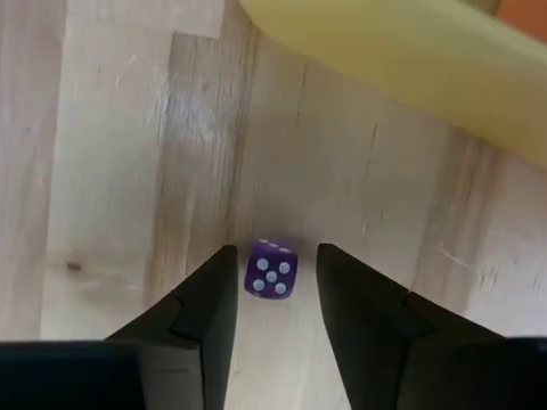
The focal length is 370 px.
**distance from camera to pixel (38,48)?**
about 0.101 metres

**How far does pixel (107,175) sit from the tiny purple die @ (271,269)?**
about 0.056 metres

**What depth does the camera see pixel (129,280) at?**
about 0.113 metres

**What's the range from the camera to the tiny purple die @ (271,269)?**
about 0.109 metres

**Work out how much farther pixel (163,249) lies from the camera than pixel (72,380) does.**
about 0.076 metres

**How far is pixel (258,105) from me, looking through this camera?**
about 0.107 metres

**Say the depth of pixel (107,175).**
about 0.108 metres

**How far would I have to move to get from pixel (38,48) to pixel (72,380) in a straight line?**
about 0.102 metres

